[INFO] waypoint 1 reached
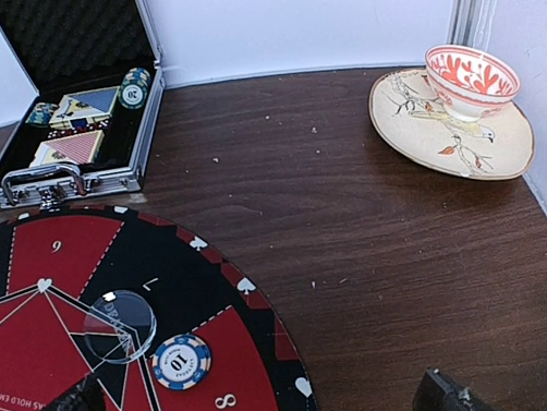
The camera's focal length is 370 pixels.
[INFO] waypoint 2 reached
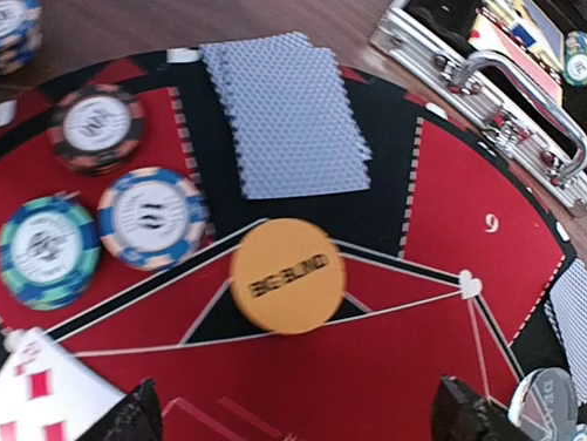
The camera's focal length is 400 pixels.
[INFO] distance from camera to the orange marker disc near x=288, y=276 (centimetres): 16.2
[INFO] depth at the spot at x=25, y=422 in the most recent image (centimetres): 11.4
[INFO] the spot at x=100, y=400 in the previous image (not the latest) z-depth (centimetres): 8.9
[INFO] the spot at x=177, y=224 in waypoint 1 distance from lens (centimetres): 33.0
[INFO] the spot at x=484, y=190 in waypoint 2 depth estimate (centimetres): 21.8
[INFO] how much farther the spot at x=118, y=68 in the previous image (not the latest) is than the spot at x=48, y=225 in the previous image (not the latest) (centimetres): 12.0
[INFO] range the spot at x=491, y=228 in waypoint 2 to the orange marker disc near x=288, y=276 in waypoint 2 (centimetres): 12.9
